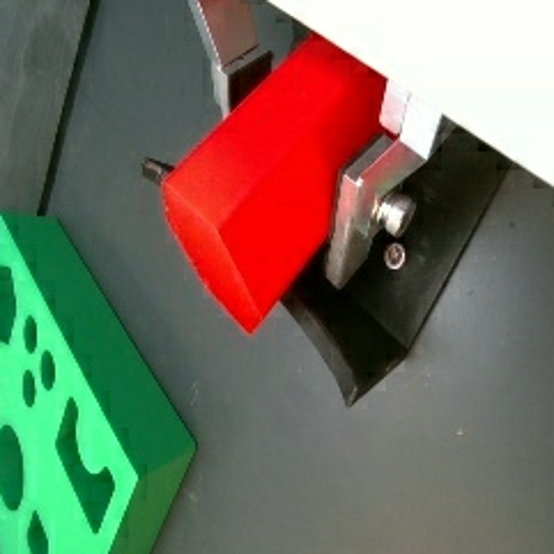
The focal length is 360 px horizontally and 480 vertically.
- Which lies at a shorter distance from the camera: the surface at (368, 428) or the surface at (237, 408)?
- the surface at (368, 428)
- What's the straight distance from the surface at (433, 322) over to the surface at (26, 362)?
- 28.9 centimetres
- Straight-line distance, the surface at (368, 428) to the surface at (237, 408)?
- 8.4 centimetres
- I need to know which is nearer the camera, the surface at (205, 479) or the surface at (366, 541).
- the surface at (366, 541)
